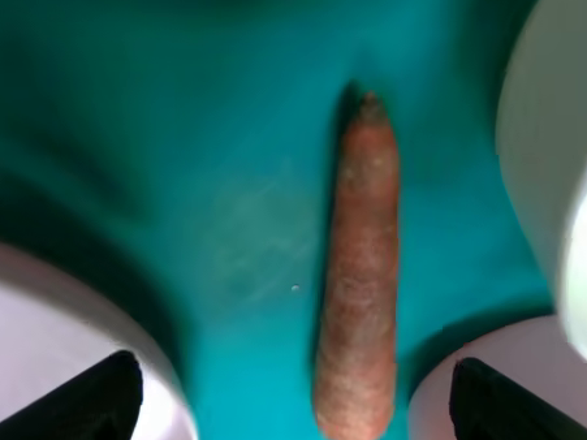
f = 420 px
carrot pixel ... x=358, y=267
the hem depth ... No hem visible.
